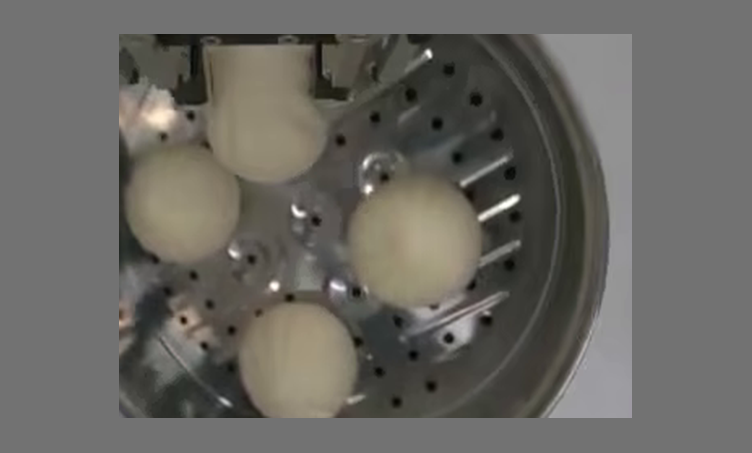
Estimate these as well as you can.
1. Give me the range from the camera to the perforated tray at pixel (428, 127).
31.2 cm
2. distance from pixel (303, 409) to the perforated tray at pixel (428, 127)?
17.4 cm
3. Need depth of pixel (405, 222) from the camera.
28.5 cm
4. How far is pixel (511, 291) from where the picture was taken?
32.1 cm
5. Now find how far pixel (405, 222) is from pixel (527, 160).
7.6 cm
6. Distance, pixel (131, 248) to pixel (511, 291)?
22.8 cm
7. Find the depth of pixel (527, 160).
30.5 cm
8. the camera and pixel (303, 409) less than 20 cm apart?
no
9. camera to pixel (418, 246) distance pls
28.3 cm
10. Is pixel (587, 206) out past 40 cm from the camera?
no
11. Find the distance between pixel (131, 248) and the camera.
31.7 cm
